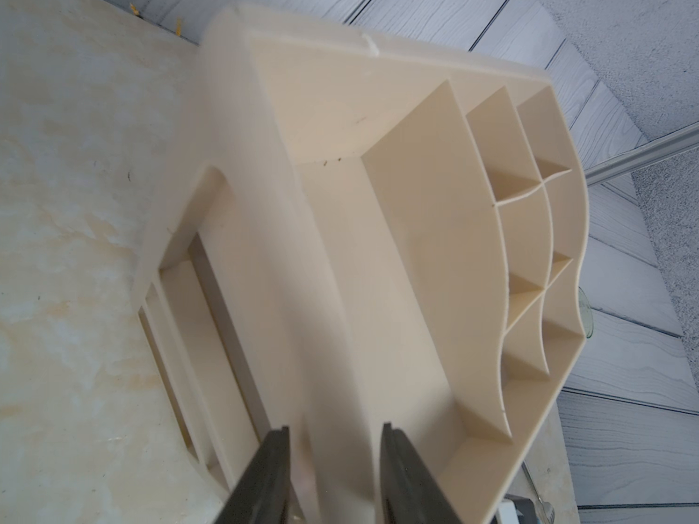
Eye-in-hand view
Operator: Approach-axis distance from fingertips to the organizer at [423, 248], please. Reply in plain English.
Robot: Still 70mm.
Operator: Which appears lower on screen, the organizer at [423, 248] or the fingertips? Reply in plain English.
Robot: The fingertips are lower in the camera image.
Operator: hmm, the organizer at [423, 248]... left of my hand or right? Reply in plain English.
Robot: It's right for the organizer at [423, 248].
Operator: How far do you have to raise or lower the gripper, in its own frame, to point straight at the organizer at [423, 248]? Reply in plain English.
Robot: Move 27mm up.
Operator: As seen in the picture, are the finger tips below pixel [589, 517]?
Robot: No.
